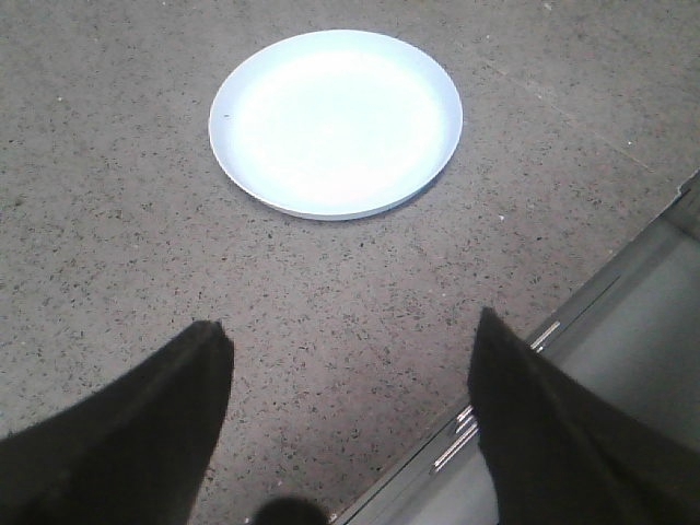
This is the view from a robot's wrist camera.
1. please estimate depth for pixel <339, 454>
Estimated at 11.1 in.
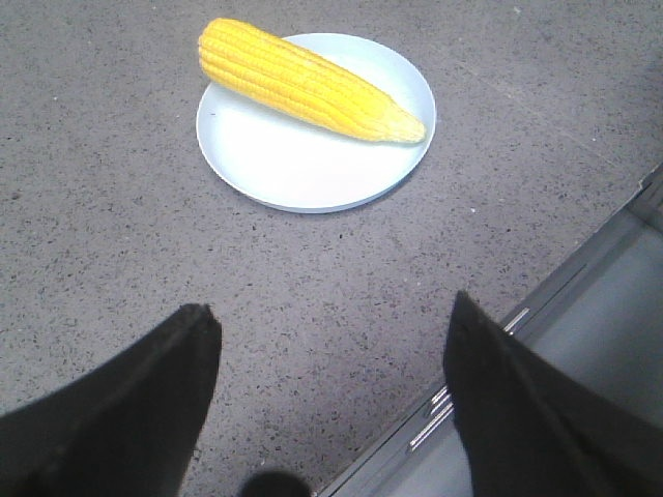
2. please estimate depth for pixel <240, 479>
Estimated at 10.7 in.
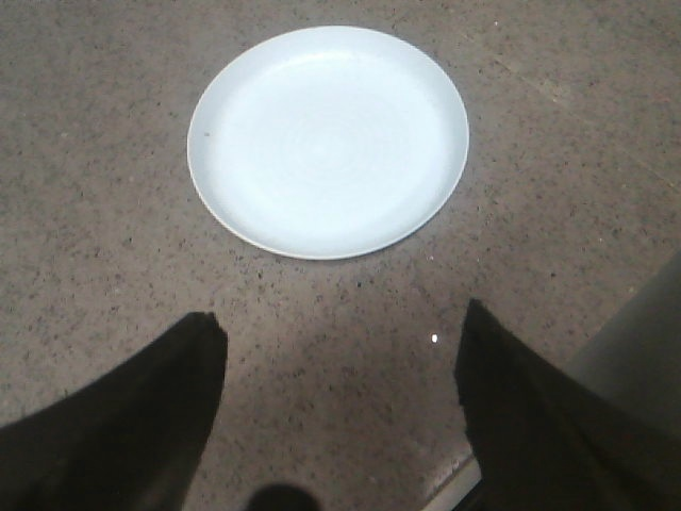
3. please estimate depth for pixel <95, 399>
Estimated at 3.1 in.
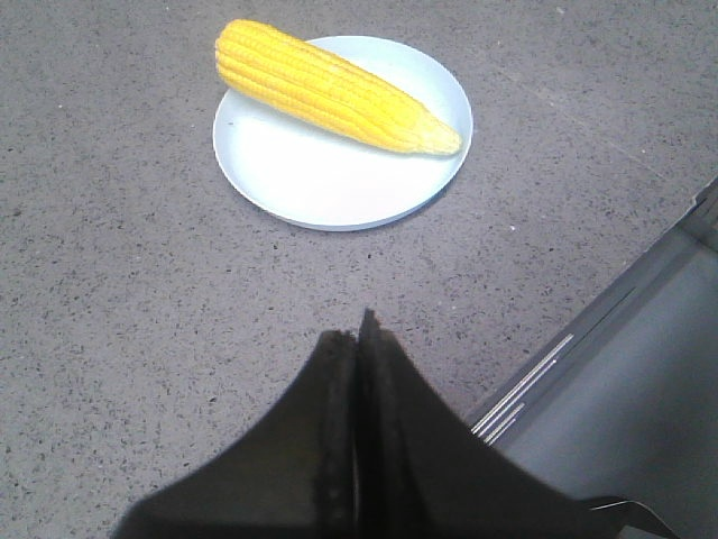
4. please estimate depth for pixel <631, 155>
Estimated at 15.3 in.
